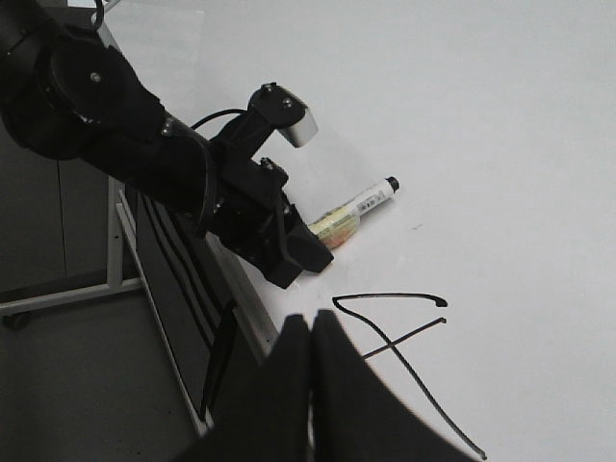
[request] Which is the closer of the two, the spot at <28, 68> or the spot at <510, 353>?
[reply] Between the spot at <28, 68> and the spot at <510, 353>, the one that comes first in depth is the spot at <28, 68>.
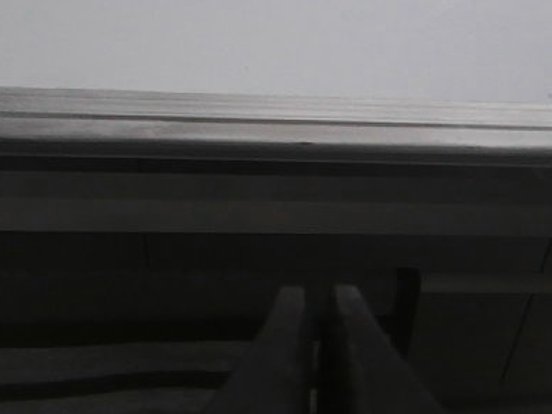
[request] Which is the closer of the two, the spot at <19, 47> or the spot at <428, 214>?
[reply] Between the spot at <19, 47> and the spot at <428, 214>, the one that comes first in depth is the spot at <19, 47>.
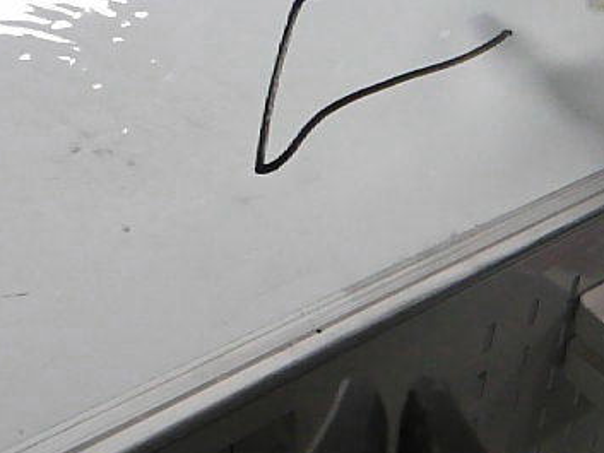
[request] Which is the closer of the two, the spot at <60, 199> or the spot at <577, 281>?
[reply] Between the spot at <60, 199> and the spot at <577, 281>, the one that comes first in depth is the spot at <60, 199>.
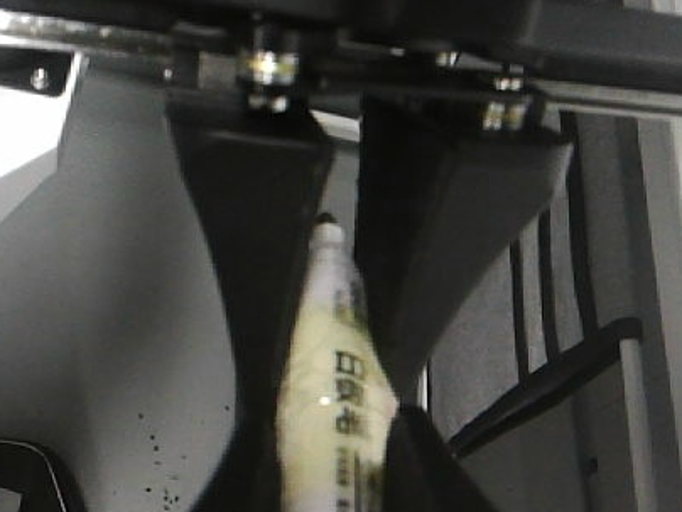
[request] Which is the closer of the two, the spot at <66, 117> or the spot at <562, 49>?
[reply] Between the spot at <66, 117> and the spot at <562, 49>, the one that comes first in depth is the spot at <562, 49>.
